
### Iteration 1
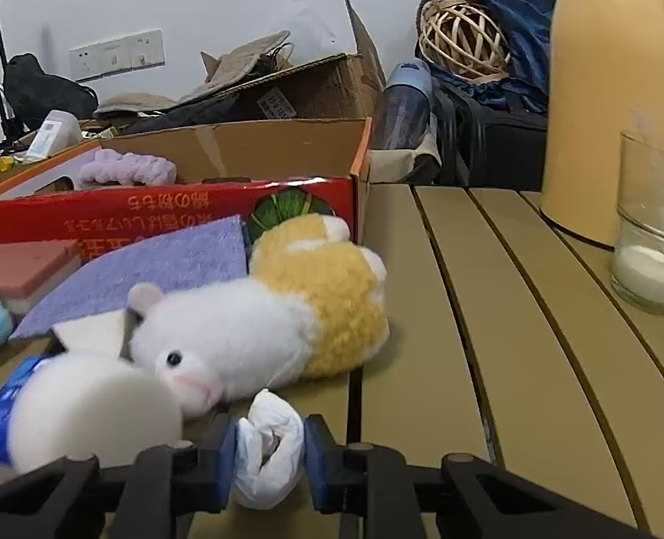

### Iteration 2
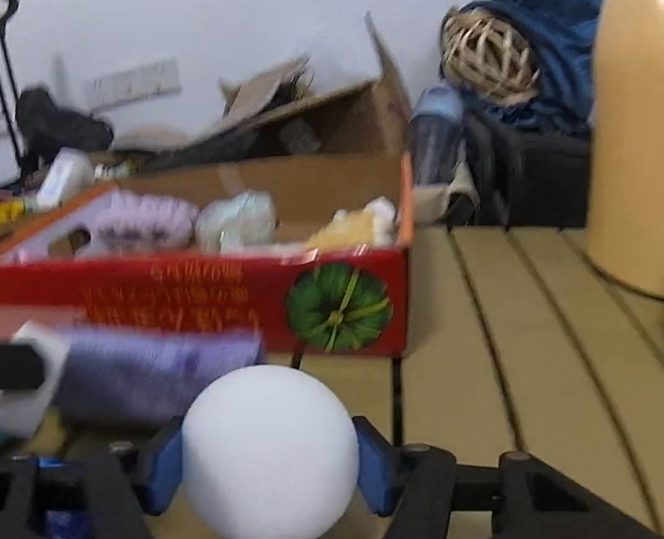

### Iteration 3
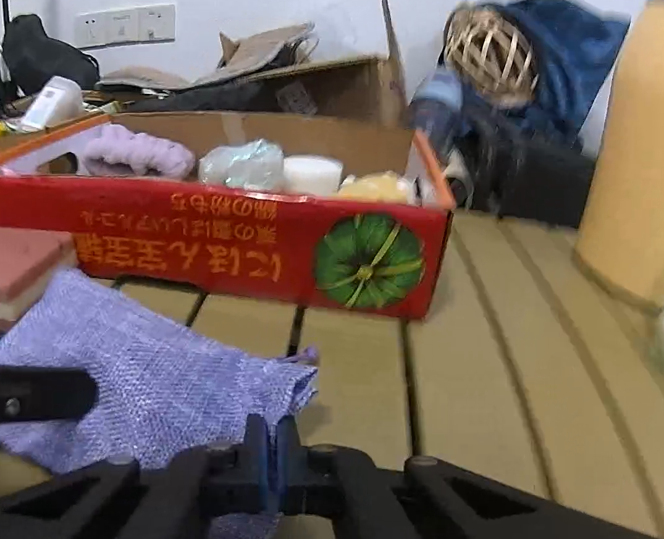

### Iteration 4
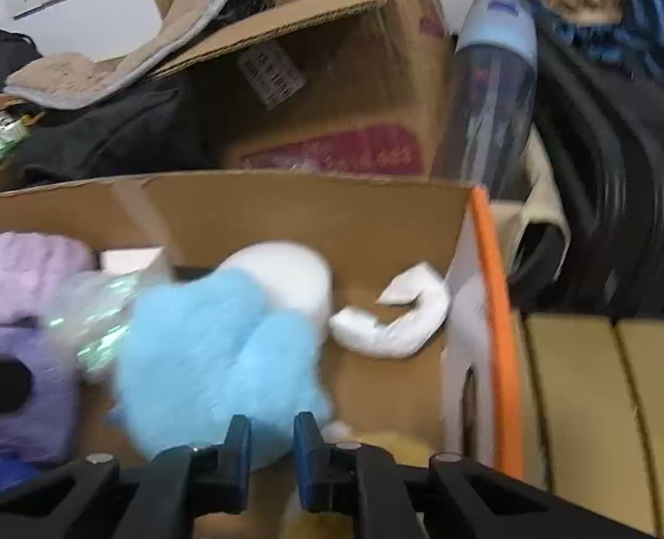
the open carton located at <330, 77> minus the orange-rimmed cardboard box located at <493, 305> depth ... 20.4 cm.
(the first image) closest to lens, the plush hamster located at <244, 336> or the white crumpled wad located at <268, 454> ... The white crumpled wad.
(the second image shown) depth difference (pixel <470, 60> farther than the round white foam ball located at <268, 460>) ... 65.1 cm.
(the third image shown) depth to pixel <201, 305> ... 26.8 cm.
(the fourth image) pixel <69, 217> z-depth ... 25.2 cm.
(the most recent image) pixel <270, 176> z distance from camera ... 21.8 cm.
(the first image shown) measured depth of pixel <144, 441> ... 13.8 cm.
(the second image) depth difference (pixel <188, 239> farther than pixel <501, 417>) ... 23.9 cm.
